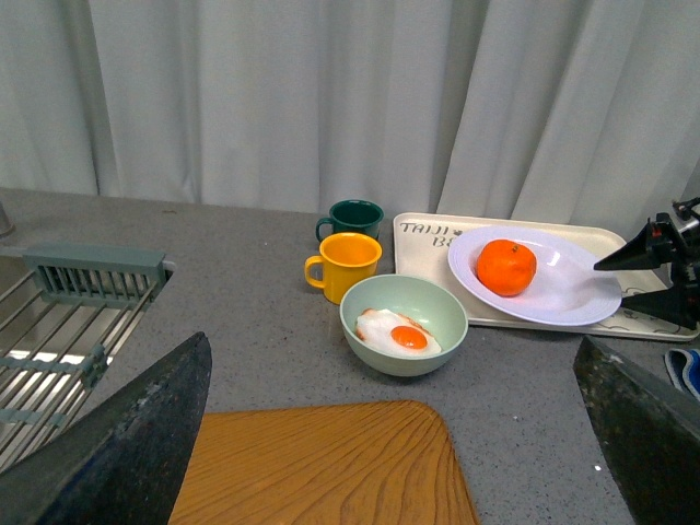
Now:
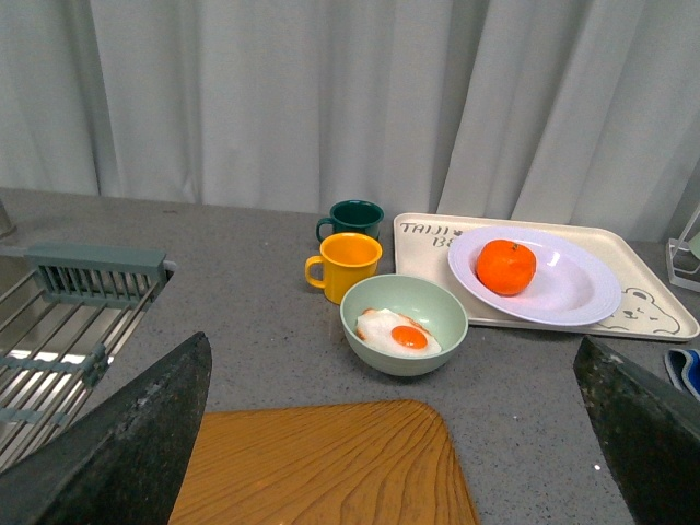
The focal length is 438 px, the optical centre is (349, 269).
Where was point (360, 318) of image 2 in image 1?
[360, 319]
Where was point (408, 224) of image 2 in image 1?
[408, 224]
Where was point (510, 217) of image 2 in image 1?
[510, 217]
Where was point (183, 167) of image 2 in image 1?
[182, 167]
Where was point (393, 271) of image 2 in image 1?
[392, 271]
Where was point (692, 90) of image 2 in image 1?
[693, 89]
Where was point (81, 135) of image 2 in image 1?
[80, 134]
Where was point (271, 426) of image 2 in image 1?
[271, 426]
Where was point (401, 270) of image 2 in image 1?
[401, 270]
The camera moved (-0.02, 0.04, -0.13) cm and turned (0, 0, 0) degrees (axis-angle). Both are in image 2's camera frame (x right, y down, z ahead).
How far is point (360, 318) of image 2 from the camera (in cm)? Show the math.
Same point in image 1: (360, 319)
Lens distortion: small
With the camera's turn undone = (360, 319) rotated by (0, 0, 0) degrees = (360, 319)
Parallax in y = 319 - 318 = 1 px, too small to triangulate
Estimated depth ≈ 49.2 cm
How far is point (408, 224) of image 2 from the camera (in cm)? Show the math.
Same point in image 1: (408, 224)
Lens distortion: small
With the camera's turn undone = (408, 224) rotated by (0, 0, 0) degrees = (408, 224)
Parallax in x = 408 - 408 = 0 px, too small to triangulate
Estimated depth ≈ 74.0 cm
